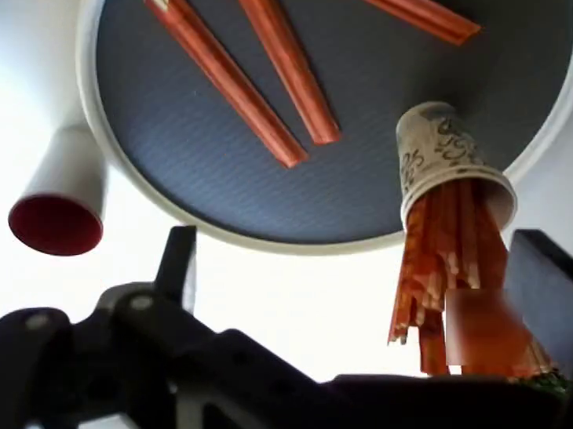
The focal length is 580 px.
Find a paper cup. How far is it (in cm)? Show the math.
Position in the image: (55, 215)
Edges: (40, 251), (98, 150)
Apparent size = sqrt((98 - 40)**2 + (251 - 150)**2) = 116 px
True size ~ 11.3 cm
Distance from the camera = focal length * true size / apparent size = 580 * 11.3 / 116 = 56.5 cm
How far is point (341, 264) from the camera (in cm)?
72.0
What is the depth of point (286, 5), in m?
0.473
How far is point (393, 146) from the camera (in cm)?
57.3
